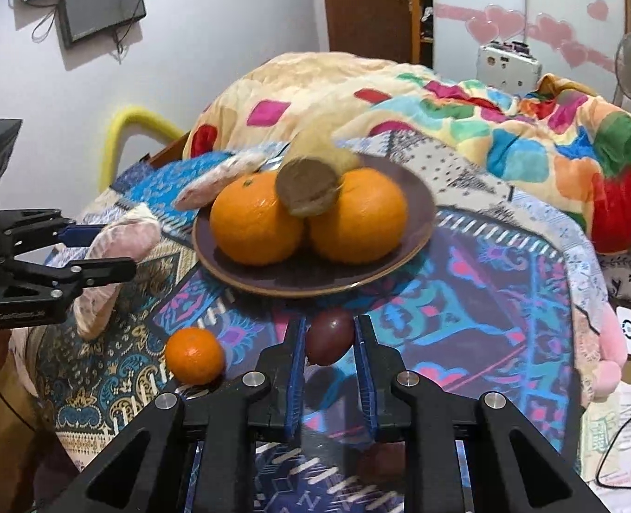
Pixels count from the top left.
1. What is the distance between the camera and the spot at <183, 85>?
1.205 m
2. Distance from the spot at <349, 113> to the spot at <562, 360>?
0.515 m
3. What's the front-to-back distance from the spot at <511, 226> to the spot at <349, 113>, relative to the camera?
0.299 m
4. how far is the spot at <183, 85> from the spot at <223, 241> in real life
1.510 m
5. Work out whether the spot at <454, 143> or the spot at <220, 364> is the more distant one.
the spot at <454, 143>
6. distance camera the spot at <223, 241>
0.176 m
